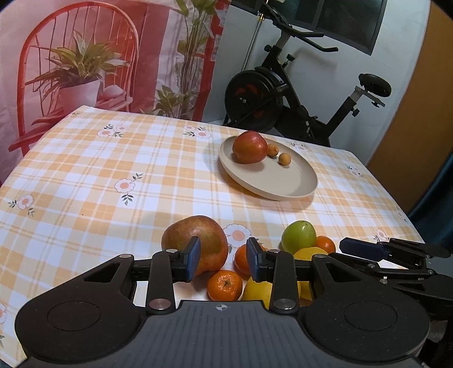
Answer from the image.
(1) To drag the green fruit at pixel column 298, row 236 away from the centre of the photo, which way should it be pulled, left or right?
Solution: right
(2) Which way should the green fruit at pixel column 298, row 236 slide to get closer to the centre of the photo, right or left?
Solution: left
